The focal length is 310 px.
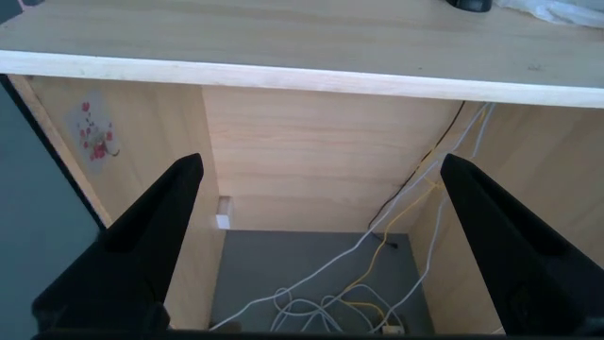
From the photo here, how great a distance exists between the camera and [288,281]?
3.759ft

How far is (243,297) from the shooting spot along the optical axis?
109.9 cm

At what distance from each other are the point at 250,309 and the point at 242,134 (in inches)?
23.86

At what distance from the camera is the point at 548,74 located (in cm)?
28.1

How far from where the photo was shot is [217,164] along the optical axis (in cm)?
100.5

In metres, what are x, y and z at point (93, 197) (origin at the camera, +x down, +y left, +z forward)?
(0.025, 0.261, 0.393)

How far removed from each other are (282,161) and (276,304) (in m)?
0.510

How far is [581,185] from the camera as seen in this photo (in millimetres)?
587

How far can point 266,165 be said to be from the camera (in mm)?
1012

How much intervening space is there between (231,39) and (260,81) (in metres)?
0.059

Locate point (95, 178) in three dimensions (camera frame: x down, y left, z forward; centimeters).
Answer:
(0.0, 25.2, 38.3)

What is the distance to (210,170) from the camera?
961mm

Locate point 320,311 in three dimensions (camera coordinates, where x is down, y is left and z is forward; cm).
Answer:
(46.8, -7.5, 109.0)

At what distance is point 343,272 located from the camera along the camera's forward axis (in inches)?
46.43

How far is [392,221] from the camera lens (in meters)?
1.237

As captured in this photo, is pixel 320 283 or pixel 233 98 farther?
pixel 320 283

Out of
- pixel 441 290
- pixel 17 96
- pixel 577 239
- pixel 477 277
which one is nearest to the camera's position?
pixel 17 96

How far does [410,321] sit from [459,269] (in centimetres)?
28.3

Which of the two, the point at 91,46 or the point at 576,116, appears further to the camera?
the point at 576,116

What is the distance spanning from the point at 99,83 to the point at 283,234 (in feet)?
3.166

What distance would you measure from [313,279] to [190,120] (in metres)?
0.736

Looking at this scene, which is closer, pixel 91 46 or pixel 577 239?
pixel 91 46

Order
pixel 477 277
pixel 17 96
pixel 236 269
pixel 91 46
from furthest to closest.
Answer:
pixel 236 269 → pixel 477 277 → pixel 17 96 → pixel 91 46
